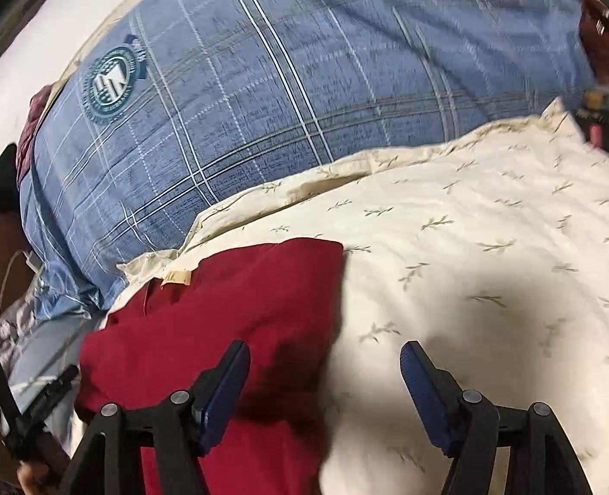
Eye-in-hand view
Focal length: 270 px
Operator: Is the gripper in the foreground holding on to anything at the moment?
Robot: No, there is nothing held between its fingers.
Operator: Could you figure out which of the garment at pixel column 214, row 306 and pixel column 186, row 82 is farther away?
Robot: Pixel column 186, row 82
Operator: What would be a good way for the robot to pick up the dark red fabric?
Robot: Pinch a raised fold of the soft fabric between the fingertips and lift it slowly so it doesn't snag or slip.
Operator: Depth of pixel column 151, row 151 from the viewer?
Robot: Approx. 0.319 m
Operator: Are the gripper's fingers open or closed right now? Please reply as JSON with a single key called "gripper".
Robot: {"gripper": "open"}
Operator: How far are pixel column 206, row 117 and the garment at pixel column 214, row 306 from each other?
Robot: Approx. 0.240 m
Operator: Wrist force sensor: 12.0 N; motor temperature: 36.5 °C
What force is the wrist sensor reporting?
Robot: The wrist sensor is reporting a force of 12.0 N.
